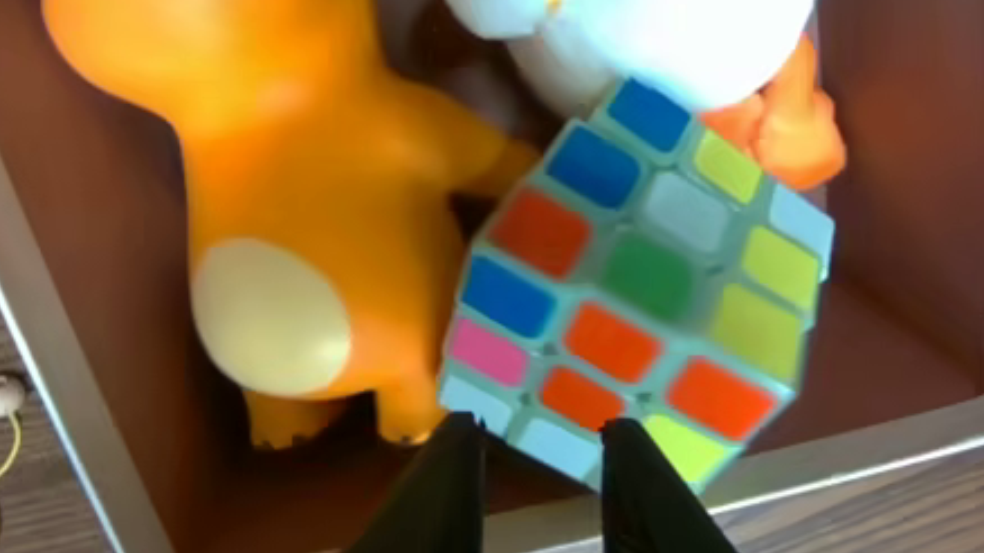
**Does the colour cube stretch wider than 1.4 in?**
yes

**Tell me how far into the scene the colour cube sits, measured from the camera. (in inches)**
roughly 5.2 in

